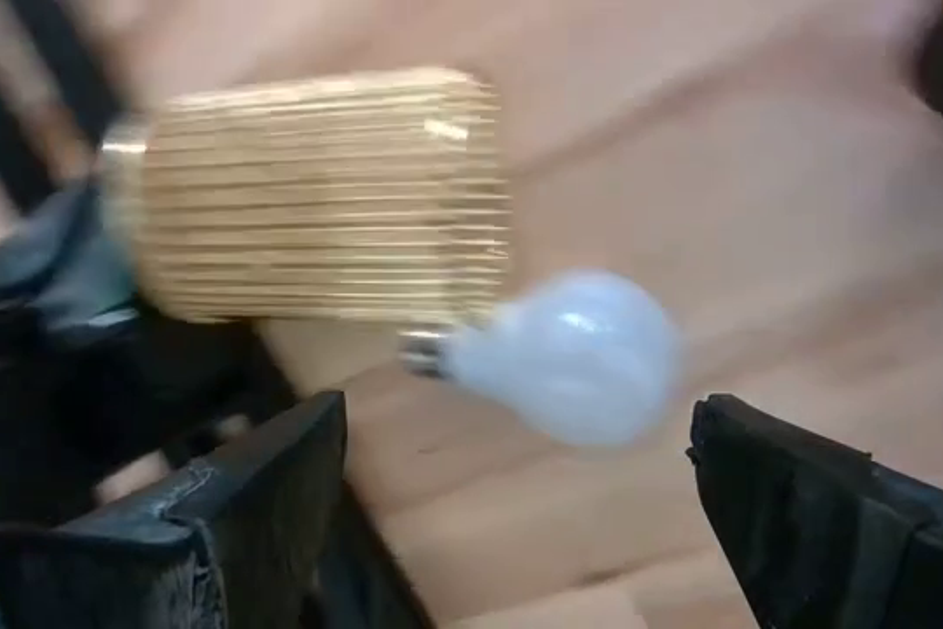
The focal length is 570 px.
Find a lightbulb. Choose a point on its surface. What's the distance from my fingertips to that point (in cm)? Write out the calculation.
Where the fingertips would meet: at (523, 418), depth ≈ 11.0 cm
Lightbulb: at (571, 357), depth ≈ 20.6 cm
Ahead = object depth - fingertip depth = 20.6 - 11.0 = 9.6 cm
Right of the fingertips ≈ 2.7 cm
Down from the fingertips ≈ -0.5 cm
Straight-line distance = sqrt(ahead^2 + right^2 + down^2) = sqrt(9.6^2 + 2.7^2 + (-0.5)^2) = 10.0 cm
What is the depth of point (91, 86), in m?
0.233
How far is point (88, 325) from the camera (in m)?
0.204
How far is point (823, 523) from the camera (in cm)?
6.9
